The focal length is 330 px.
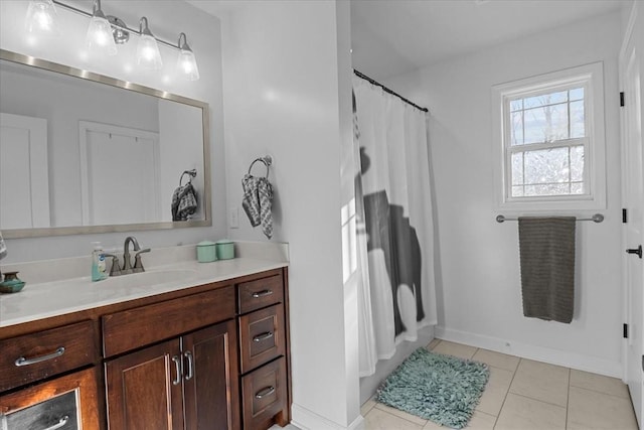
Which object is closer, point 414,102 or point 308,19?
point 308,19

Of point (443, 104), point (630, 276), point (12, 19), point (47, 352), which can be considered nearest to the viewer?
point (47, 352)

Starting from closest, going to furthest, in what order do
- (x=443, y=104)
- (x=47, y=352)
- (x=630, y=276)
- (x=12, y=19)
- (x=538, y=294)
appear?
(x=47, y=352)
(x=12, y=19)
(x=630, y=276)
(x=538, y=294)
(x=443, y=104)

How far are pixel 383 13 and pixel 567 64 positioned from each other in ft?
4.67

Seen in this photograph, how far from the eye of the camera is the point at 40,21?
1445 millimetres

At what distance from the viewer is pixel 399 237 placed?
7.93 ft

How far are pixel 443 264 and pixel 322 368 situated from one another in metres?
1.74

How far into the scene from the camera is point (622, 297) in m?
2.25

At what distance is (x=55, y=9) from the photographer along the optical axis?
1.56 metres

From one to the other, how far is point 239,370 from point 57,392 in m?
0.74

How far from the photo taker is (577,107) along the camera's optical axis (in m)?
2.47

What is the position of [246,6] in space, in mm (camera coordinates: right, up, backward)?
(-473, 1298, -2076)

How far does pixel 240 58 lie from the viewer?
2145mm

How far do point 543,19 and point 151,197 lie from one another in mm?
2889

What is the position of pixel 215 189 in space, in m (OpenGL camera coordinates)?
(-0.71, 0.17, -2.23)

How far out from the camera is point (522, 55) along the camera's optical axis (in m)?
2.61

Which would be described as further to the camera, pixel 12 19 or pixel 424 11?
pixel 424 11

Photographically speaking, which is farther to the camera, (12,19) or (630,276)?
(630,276)

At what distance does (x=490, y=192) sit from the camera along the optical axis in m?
2.78

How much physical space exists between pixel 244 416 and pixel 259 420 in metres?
0.12

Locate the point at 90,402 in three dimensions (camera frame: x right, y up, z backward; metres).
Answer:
(-0.81, -0.65, -1.16)

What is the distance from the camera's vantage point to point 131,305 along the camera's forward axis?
4.14ft

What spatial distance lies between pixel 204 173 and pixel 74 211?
2.42 ft
